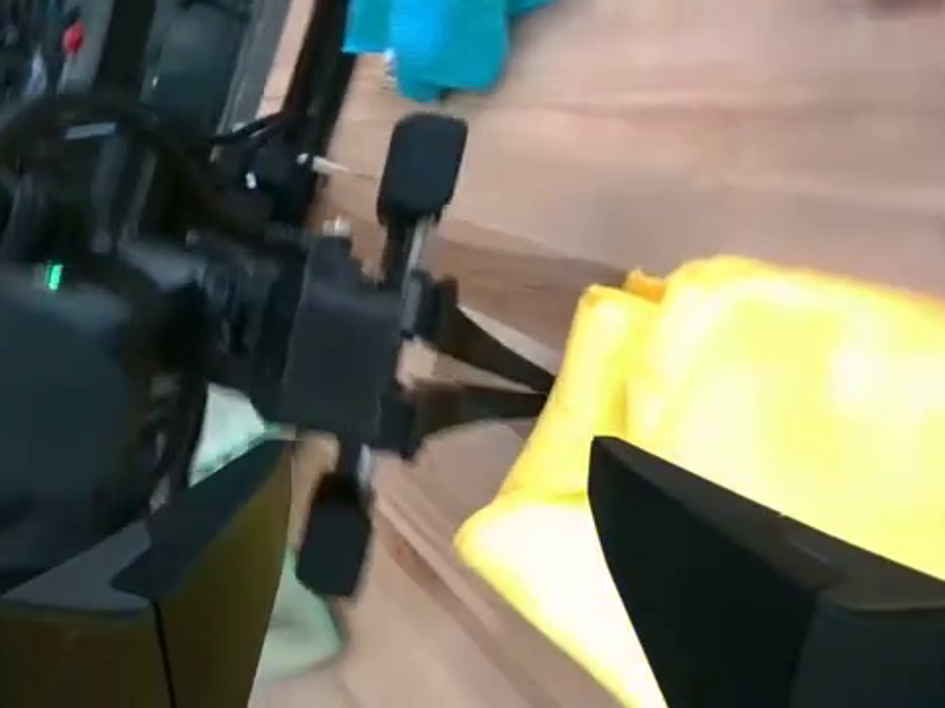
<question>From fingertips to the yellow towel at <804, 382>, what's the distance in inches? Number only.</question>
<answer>5.8</answer>
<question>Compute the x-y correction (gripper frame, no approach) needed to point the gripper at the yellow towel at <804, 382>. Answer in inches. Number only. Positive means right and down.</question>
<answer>4.7, 0.8</answer>
